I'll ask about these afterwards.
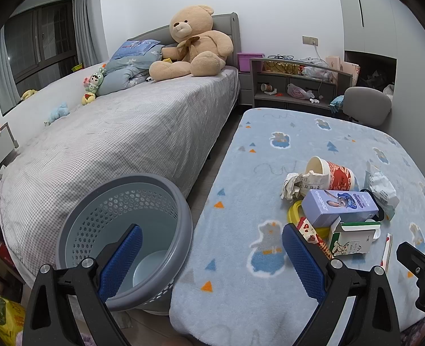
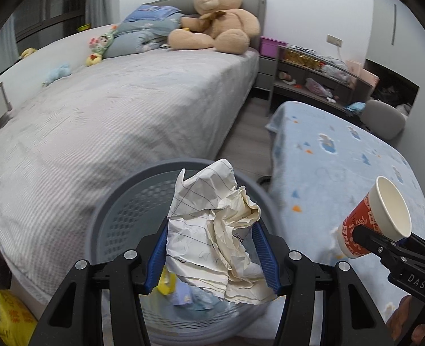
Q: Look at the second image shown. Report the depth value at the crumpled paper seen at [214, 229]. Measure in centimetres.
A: 9.9 centimetres
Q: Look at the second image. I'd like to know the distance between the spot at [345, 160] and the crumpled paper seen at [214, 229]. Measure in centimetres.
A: 42.3 centimetres
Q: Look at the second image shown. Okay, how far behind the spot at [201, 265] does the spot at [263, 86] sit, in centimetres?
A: 133.3 centimetres
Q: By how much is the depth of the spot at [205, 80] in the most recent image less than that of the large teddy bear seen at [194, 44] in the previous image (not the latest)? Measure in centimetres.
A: 74.2 centimetres
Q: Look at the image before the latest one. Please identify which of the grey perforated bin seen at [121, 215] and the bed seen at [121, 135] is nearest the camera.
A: the grey perforated bin
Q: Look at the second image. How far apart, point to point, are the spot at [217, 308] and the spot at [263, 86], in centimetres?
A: 163.5 centimetres
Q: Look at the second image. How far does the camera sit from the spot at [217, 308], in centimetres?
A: 29.8 centimetres
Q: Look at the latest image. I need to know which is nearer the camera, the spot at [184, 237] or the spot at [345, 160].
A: the spot at [184, 237]
